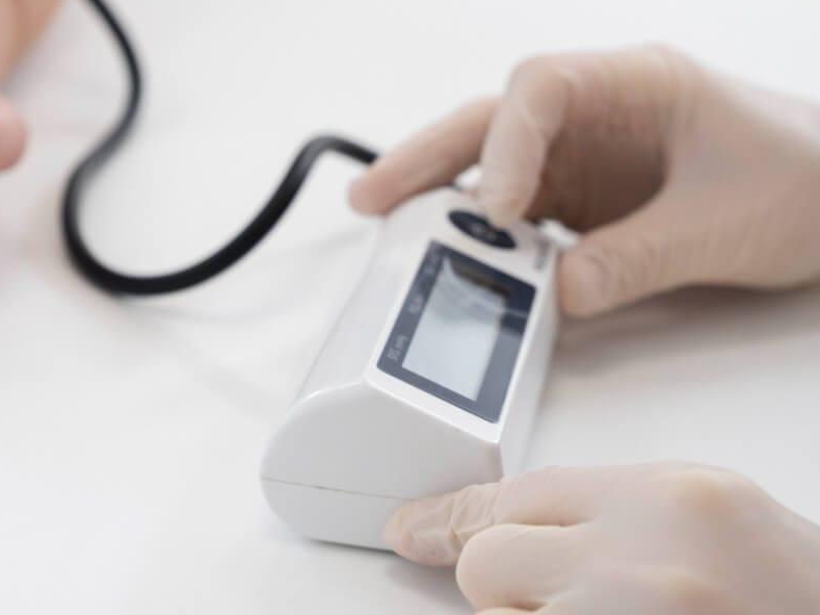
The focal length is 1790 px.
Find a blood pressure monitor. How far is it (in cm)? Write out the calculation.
Pixel: (419, 374)
Edge pixels: (310, 536), (519, 227)
Size in pixels = sqrt((519 - 310)**2 + (536 - 227)**2) = 373 px
True size ~ 11.8 cm
Depth = focal length * true size / size in pixels = 1790 * 11.8 / 373 = 56.6 cm
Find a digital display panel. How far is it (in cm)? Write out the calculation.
Pixel: (459, 331)
Edge pixels: (456, 405), (463, 253)
Size in pixels = sqrt((463 - 456)**2 + (405 - 253)**2) = 152 px
True size ~ 5.0 cm
Depth = focal length * true size / size in pixels = 1790 * 5.0 / 152 = 58.9 cm
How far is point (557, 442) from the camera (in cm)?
59.4
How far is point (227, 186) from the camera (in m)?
0.74
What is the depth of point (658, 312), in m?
0.66
